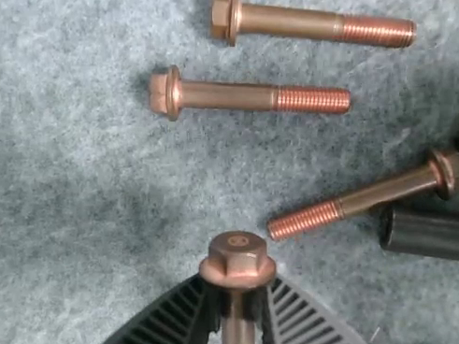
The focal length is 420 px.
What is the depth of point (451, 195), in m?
0.155
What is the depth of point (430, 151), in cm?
15.5
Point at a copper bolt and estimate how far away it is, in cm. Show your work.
Pixel: (233, 18)
Edge pixels: (212, 17), (407, 20)
Apparent size = sqrt((407 - 212)**2 + (20 - 17)**2) = 195 px
Actual size ~ 7.2 cm
Depth = focal length * actual size / apparent size = 420 * 7.2 / 195 = 15.5 cm
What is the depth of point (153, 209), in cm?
17.3
